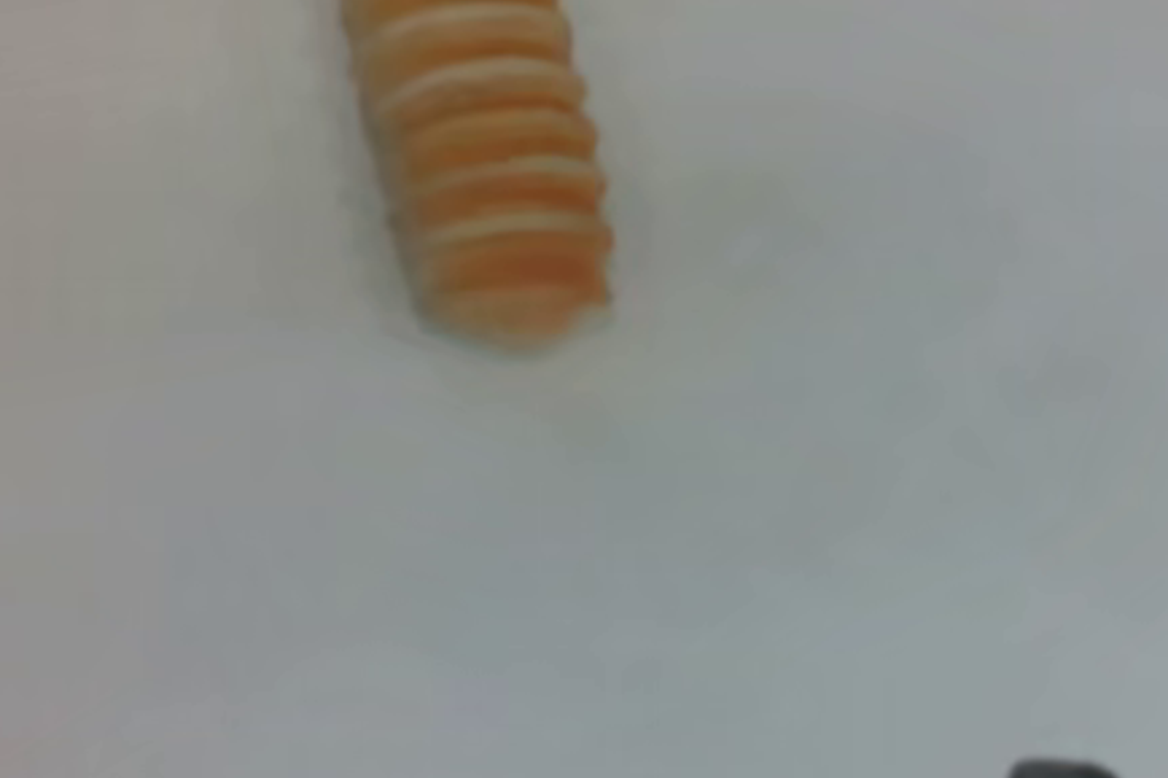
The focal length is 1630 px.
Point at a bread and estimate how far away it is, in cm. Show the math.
Position in the image: (483, 98)
Edge pixels: (366, 133), (582, 77)
Size in pixels = √((582 − 366)² + (133 − 77)²) = 223 px
Real size ≈ 6.4 cm
Depth = focal length × real size / size in pixels = 1630 × 6.4 / 223 = 46.8 cm
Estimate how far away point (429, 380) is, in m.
0.47
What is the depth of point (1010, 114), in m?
0.52
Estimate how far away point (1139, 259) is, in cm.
51.0
